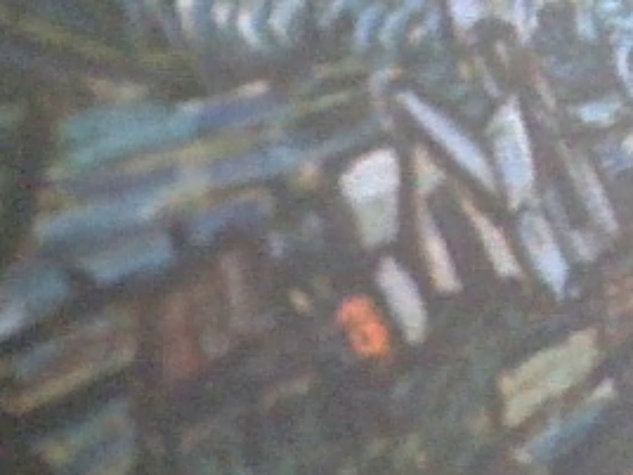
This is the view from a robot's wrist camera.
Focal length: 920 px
- Is the separation between the spot at (341, 41) and the camera under 13 centimetres?
- Yes
- I'm wondering how far the spot at (379, 270) is from the spot at (327, 336). Report lengths in centimeters.
- 0.7 centimetres
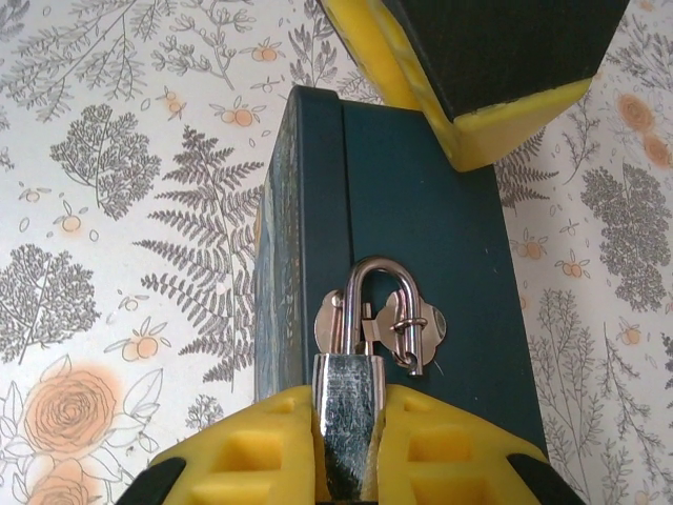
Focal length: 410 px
- Is the separation between the spot at (202, 440) and the camera under 10 centimetres?
- Yes
- I'm wondering how far the spot at (641, 16) is from the spot at (318, 330). Report lengths in centimeters.
- 52.6 centimetres
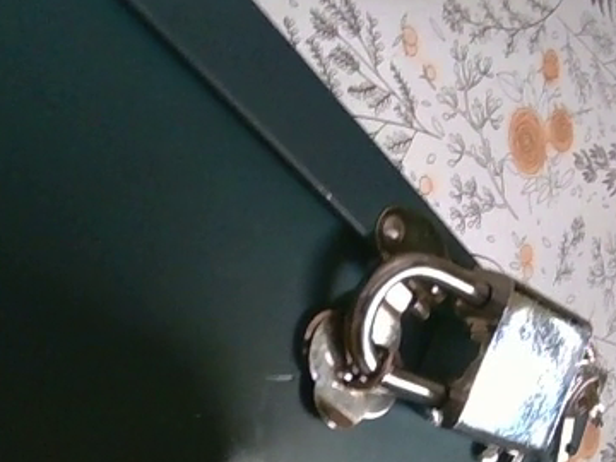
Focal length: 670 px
- Is the separation between the spot at (238, 153) and the camera under 4 centimetres?
- No
- I'm wondering how far the spot at (238, 153) is from the spot at (238, 103). Report lengths in centimeters.
- 0.7 centimetres
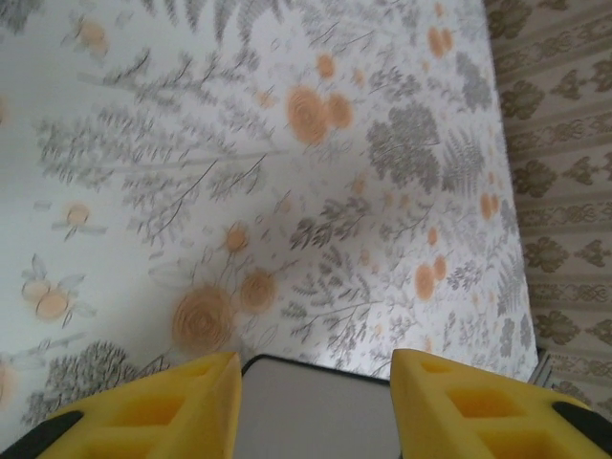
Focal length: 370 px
- Is the separation between the spot at (75, 308) and the camera under 8 centimetres?
- No
- I'm wondering how far the spot at (75, 308) is from the spot at (179, 278). Report lengths in centimeters.
- 5.3 centimetres
